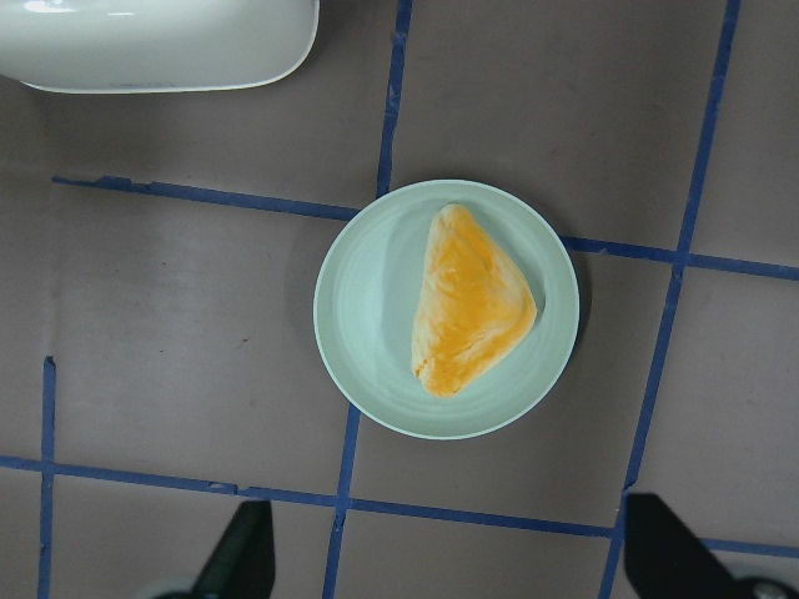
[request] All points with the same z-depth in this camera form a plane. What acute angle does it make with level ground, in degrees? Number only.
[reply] 10
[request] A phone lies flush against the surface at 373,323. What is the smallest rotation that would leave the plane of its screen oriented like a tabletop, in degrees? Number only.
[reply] 6
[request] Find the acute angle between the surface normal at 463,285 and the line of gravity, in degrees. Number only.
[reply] 12
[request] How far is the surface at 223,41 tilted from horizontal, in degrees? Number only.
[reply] 90
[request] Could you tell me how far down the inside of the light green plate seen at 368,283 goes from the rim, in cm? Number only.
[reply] 1.4
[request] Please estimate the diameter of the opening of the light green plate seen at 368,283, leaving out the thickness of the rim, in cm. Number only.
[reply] 18.9
